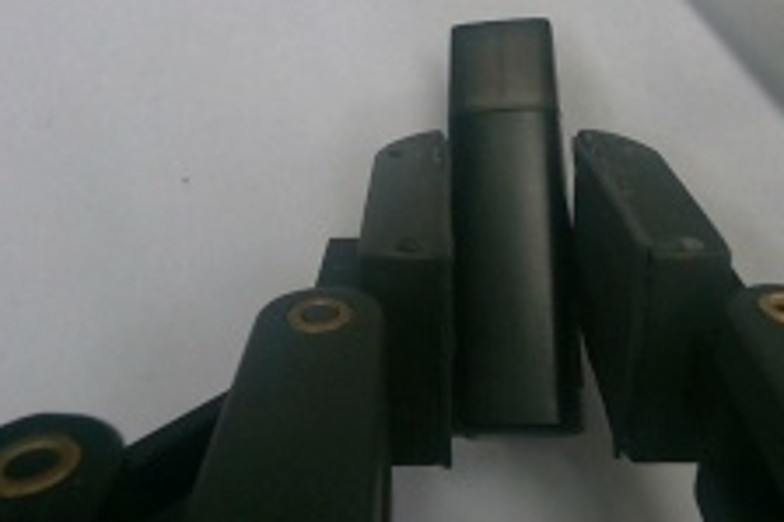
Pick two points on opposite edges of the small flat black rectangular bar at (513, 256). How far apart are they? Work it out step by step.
Actual span ~ 5.6 cm
Opposite edges: (511, 22), (516, 432)
Span in the image = sqrt((516 - 511)**2 + (432 - 22)**2) = 410 px
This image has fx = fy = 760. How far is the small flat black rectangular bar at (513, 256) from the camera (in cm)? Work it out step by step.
Distance = focal length * actual span / span in the image = 760 * 5.6 / 410 = 10.4 cm
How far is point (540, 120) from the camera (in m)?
0.10
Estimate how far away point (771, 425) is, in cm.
6.2
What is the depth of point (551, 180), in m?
0.10
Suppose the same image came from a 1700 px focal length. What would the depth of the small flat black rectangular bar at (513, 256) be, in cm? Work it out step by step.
Distance = focal length * actual span / span in the image = 1700 * 5.6 / 410 = 23.2 cm
